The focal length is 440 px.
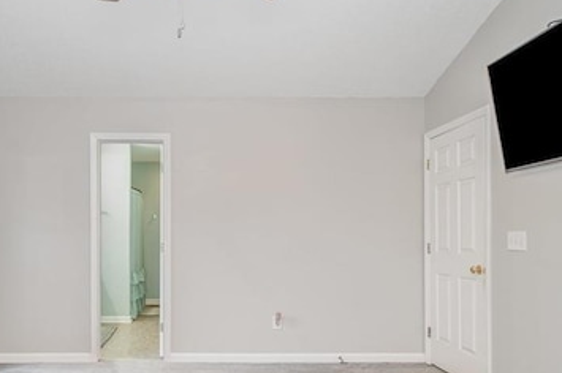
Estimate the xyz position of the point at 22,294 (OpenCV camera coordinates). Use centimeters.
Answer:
(-236, 98, 360)

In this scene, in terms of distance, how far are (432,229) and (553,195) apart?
131 cm

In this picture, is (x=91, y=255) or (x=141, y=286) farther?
(x=141, y=286)

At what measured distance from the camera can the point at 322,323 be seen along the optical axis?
4020 mm

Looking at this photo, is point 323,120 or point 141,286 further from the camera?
point 141,286

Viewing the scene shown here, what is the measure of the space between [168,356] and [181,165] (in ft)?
5.77

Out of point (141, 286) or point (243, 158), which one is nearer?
point (243, 158)

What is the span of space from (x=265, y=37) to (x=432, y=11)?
1.17 m

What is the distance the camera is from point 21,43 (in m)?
3.28

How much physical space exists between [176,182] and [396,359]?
2.58 m

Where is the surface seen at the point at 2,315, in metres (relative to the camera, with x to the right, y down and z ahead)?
(-2.54, 1.17, 3.54)

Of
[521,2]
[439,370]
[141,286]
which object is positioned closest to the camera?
[521,2]

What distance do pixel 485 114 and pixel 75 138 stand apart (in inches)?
131

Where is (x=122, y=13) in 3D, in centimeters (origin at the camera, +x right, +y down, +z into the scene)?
(-114, -122, 316)

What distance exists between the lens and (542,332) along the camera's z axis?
2.88m

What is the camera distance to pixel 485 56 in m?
3.57

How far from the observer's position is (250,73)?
153 inches

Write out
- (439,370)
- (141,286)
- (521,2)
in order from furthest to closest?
(141,286), (439,370), (521,2)

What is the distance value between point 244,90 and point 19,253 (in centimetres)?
253

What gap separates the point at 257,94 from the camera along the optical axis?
413 cm

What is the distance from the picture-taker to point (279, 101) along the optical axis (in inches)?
166

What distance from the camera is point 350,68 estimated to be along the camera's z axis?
13.1 feet

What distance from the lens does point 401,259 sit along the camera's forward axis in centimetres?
421
